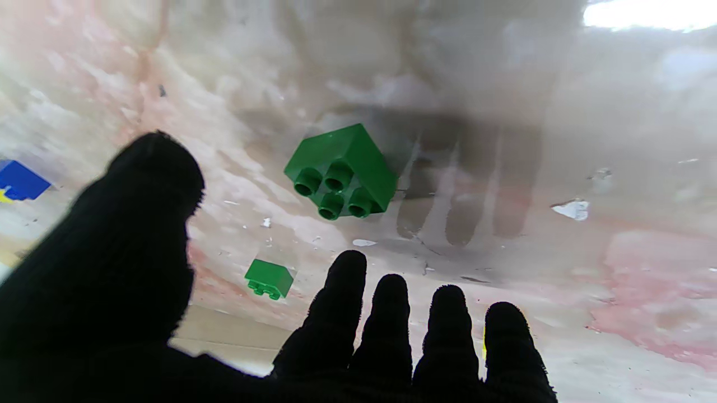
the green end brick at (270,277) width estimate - 30 millimeters.
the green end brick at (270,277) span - 42 millimeters.
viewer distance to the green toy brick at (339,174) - 111 millimeters.
